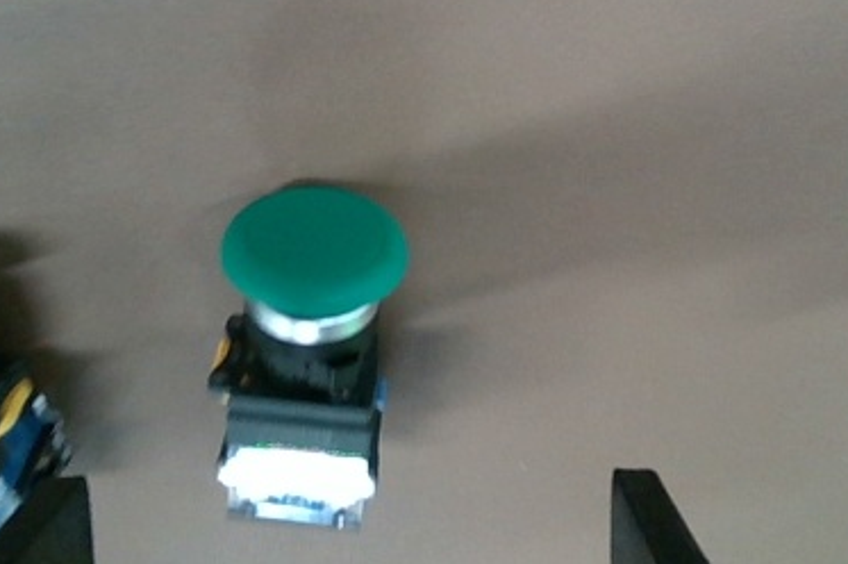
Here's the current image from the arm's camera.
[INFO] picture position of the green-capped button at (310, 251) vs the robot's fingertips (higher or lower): higher
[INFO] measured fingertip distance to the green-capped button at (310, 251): 4.7 centimeters
